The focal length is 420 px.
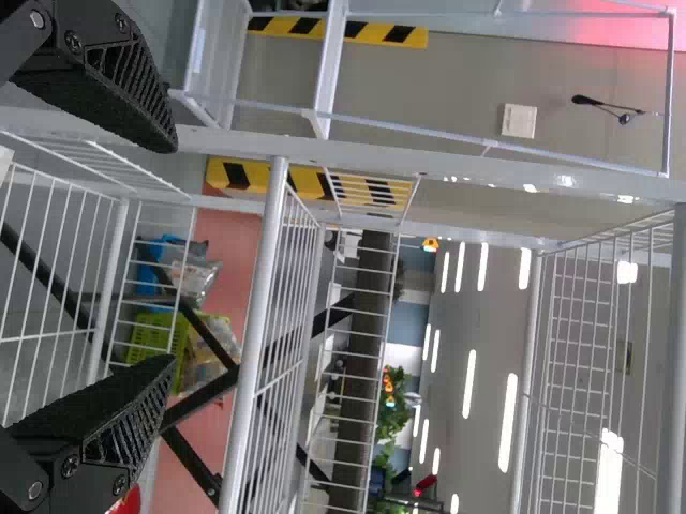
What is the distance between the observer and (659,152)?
4.901 feet

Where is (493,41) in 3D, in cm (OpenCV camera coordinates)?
(58.2, -81.5, 160.5)

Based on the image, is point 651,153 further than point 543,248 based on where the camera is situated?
Yes

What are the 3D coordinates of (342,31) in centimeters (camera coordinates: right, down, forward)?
(0.1, -82.7, 156.2)

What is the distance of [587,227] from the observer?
1.555 meters

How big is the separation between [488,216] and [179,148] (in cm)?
141.0

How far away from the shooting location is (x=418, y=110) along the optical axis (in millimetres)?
1593

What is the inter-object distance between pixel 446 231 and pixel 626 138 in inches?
54.59

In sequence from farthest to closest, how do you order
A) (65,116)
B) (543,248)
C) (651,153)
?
(651,153)
(543,248)
(65,116)

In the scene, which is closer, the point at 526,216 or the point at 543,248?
the point at 543,248

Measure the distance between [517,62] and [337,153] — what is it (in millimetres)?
1602

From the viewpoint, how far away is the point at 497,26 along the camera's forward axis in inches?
63.07

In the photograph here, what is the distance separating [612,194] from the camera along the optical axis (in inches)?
10.25

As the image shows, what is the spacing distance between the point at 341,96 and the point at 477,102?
51.6cm

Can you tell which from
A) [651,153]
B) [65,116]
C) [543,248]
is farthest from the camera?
[651,153]

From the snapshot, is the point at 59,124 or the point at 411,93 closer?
the point at 59,124

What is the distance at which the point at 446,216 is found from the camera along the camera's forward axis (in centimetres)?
162.9

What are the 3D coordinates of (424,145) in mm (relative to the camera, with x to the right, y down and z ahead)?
(302, -394, 1536)

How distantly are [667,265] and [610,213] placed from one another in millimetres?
1146

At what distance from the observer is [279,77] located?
1.661 m

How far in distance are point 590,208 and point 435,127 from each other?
62.4cm

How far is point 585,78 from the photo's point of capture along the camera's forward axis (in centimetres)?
155.3

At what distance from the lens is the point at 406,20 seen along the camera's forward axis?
5.380 ft
